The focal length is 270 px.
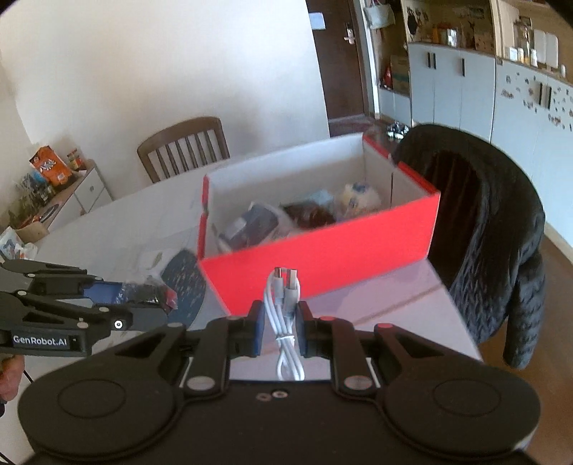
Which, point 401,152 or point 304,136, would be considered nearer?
point 401,152

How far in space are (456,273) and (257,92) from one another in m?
1.176

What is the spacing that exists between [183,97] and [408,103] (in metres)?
2.138

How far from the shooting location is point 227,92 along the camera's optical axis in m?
1.140

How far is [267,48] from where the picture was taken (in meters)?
1.030

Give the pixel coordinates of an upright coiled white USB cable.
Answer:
(285, 315)

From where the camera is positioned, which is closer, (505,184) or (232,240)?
(232,240)

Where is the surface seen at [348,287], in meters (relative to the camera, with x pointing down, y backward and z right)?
(0.055, -0.333, 0.086)

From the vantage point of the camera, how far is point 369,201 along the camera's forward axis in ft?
1.262

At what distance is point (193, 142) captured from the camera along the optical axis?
1249mm

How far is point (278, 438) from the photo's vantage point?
0.134 feet

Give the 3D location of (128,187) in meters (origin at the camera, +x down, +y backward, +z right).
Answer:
(-0.321, -1.304, -0.859)

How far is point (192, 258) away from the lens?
0.434 m

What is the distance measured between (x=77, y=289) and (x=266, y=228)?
0.859ft

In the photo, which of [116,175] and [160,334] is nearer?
[160,334]

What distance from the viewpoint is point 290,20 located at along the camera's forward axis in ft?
3.103

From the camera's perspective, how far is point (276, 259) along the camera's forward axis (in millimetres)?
275

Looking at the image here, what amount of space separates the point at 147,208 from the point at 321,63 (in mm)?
2764
